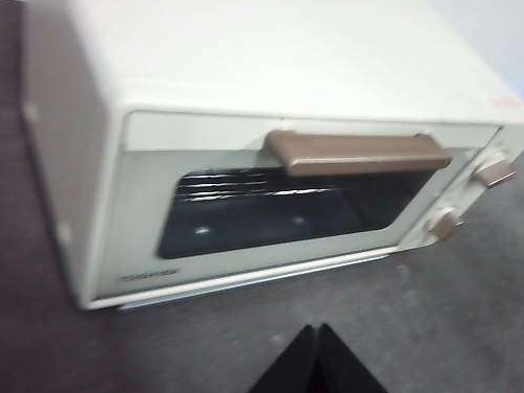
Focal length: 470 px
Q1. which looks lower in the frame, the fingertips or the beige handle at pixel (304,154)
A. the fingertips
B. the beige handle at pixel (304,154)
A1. A

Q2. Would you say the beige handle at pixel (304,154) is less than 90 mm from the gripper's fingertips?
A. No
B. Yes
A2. A

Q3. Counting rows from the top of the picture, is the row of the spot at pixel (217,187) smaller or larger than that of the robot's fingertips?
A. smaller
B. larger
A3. A

